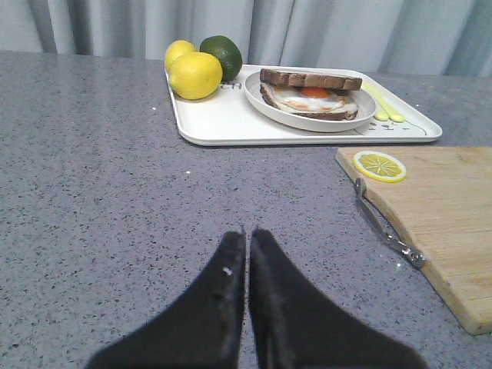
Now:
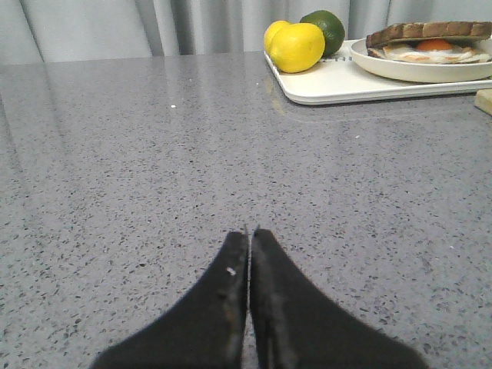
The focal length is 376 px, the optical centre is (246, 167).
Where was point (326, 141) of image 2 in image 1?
[208, 193]
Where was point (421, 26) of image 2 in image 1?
[304, 77]
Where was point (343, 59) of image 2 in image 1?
[239, 86]
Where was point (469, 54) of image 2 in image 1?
[340, 103]
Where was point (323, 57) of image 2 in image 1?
[221, 82]
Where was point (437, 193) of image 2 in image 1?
hidden
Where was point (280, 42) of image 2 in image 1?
[179, 71]
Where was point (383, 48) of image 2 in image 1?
[272, 87]
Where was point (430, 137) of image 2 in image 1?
[294, 196]
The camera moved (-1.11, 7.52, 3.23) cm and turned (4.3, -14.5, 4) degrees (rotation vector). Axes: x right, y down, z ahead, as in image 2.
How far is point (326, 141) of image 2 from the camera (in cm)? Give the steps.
Match in image 1: (208, 193)
Lens distortion: small
With the camera's turn undone = (208, 193) rotated by (-4.3, 14.5, -4) degrees = (307, 221)
Parallax in y = 221 - 141 = 80 px
Pixels from centre = 221 - 167 = 54 px
Depth = (focal length * move down - pixels from centre * move ahead) / parallax = (376 * 7.52 - 54 * 3.23) / 80 = (2827.52 - 174.42) / 80 = 2653.1 / 80 = 33.2 cm
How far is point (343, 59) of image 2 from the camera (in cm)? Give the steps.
Match in image 1: (239, 86)
Lens distortion: small
With the camera's turn undone = (239, 86) rotated by (-4.3, 14.5, -4) degrees = (330, 111)
Parallax in y = 111 - 59 = 52 px
Pixels from centre = 111 - 167 = -56 px
Depth = (focal length * move down - pixels from centre * move ahead) / parallax = (376 * 7.52 - (-56) * 3.23) / 52 = (2827.52 - (-180.88)) / 52 = 3008.4 / 52 = 57.9 cm
